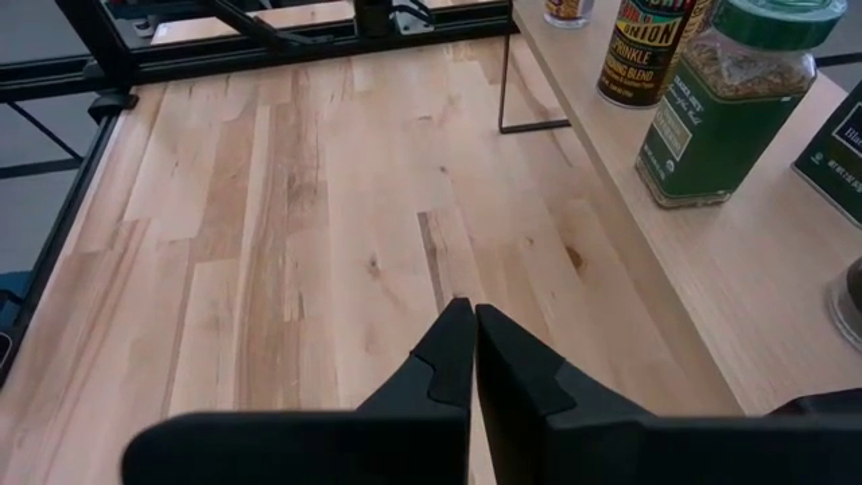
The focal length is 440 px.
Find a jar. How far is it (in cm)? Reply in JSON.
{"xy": [746, 72], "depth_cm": 18.3}
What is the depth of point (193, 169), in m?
0.508
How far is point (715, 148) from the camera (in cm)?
21.1
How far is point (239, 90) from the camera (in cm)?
60.1
